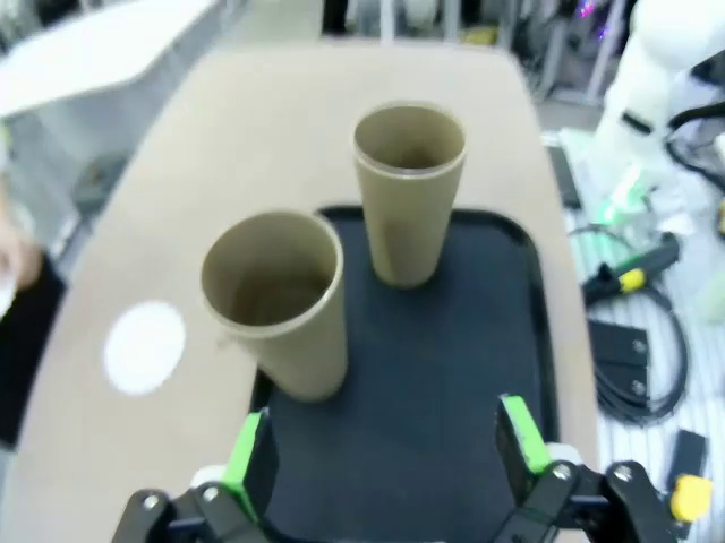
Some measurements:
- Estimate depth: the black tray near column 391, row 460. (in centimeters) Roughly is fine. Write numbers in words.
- Thirty-two centimetres
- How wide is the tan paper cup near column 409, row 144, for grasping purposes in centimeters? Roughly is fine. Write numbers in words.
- Seven centimetres
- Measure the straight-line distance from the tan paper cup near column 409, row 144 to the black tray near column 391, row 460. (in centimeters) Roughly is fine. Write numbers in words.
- Twenty-six centimetres
